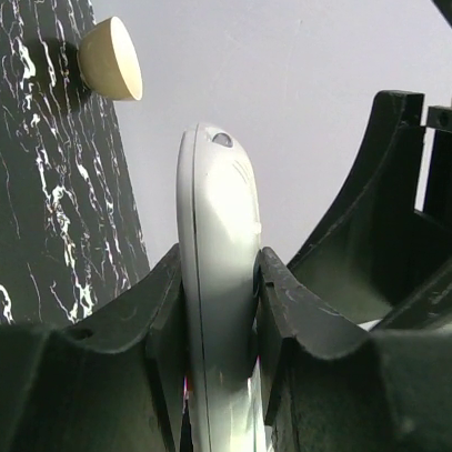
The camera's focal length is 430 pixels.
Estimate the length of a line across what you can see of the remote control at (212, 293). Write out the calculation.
Physical span ≈ 1.8 cm
Endpoints: (185, 294), (255, 292)
Span in the image = √((255 - 185)² + (294 - 292)²) = 70 px
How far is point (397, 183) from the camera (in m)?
0.179
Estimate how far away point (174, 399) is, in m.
0.100
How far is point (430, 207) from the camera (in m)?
0.183
